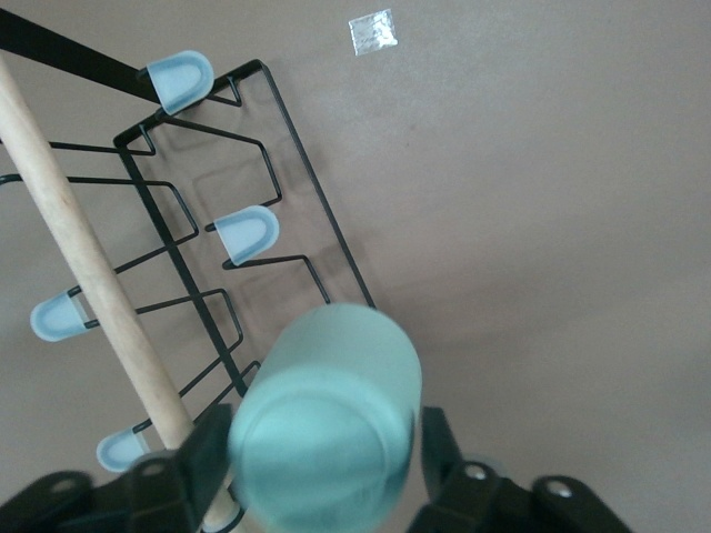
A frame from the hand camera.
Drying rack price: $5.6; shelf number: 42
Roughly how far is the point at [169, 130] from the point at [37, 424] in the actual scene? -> Approx. 304 millimeters
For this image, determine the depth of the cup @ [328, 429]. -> Approx. 131 millimeters
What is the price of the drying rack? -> $5.6
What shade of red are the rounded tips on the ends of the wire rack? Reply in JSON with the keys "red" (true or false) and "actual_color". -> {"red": false, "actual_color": "light blue"}
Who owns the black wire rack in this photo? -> Can't tell from the photo
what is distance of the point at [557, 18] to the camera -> Approx. 281 millimeters
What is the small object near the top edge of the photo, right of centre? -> A small shiny, silvery square
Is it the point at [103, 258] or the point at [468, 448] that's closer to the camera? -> The point at [103, 258]
